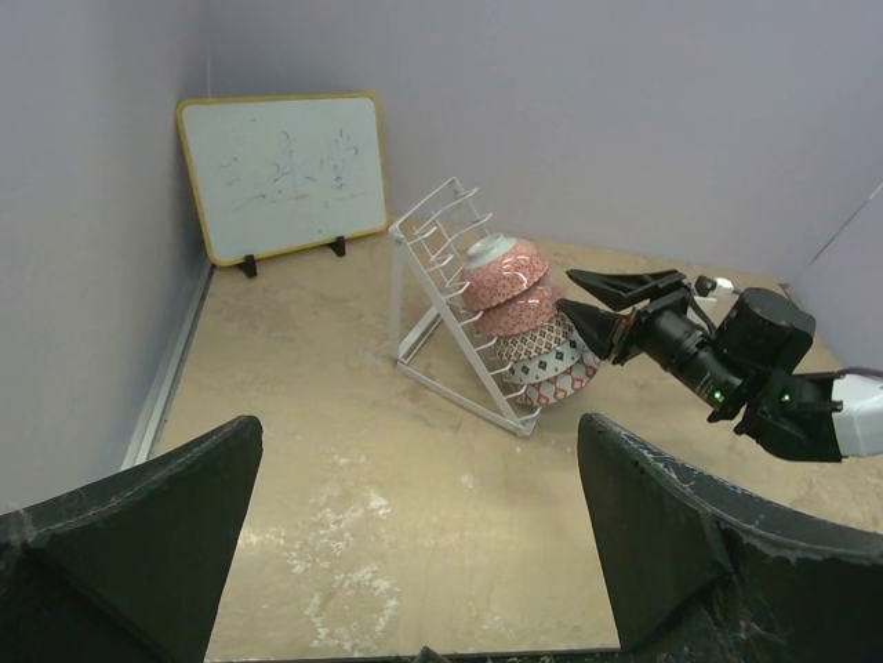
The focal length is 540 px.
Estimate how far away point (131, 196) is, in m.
0.54
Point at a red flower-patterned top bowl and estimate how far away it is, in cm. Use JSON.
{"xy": [504, 265], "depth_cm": 60.5}
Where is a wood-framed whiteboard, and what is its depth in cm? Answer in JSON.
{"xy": [286, 169], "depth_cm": 76.2}
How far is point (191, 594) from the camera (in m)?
0.11
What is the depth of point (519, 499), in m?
0.63
